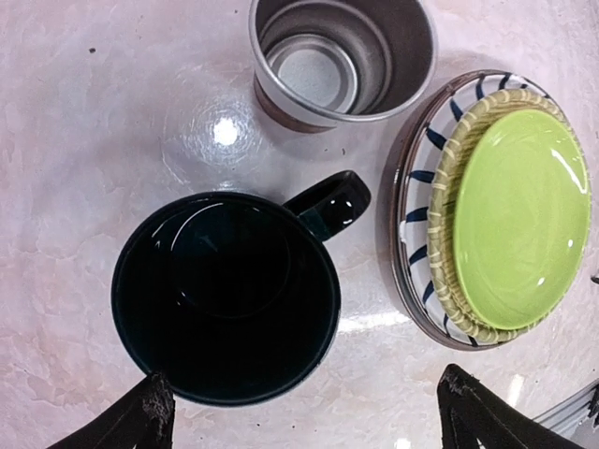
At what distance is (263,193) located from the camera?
19.7 cm

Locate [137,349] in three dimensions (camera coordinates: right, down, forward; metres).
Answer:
(-0.065, 0.049, 0.114)

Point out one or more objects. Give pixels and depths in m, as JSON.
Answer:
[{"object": "dark teal mug", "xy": [225, 300], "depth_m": 0.197}, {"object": "grey-lined cup", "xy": [342, 61], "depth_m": 0.192}, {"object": "lime-green plate", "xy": [519, 219], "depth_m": 0.191}, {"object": "striped plate", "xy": [421, 188], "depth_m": 0.177}]

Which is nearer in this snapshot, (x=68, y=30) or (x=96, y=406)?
(x=68, y=30)

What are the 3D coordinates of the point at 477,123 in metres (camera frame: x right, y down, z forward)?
(0.104, -0.059, 0.169)

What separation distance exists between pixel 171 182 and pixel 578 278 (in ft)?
1.311

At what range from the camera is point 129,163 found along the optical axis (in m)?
0.179

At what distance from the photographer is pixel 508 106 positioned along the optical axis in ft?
0.562

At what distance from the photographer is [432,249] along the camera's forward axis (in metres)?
0.175

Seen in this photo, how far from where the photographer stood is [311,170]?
0.657ft

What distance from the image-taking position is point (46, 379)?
0.606ft

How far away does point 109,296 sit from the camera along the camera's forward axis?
0.187m

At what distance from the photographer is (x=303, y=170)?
19.9 cm

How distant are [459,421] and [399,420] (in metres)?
0.204

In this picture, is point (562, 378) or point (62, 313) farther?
point (562, 378)

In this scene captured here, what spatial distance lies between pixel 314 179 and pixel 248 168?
4.0 centimetres

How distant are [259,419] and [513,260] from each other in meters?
0.217

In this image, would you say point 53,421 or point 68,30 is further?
point 53,421
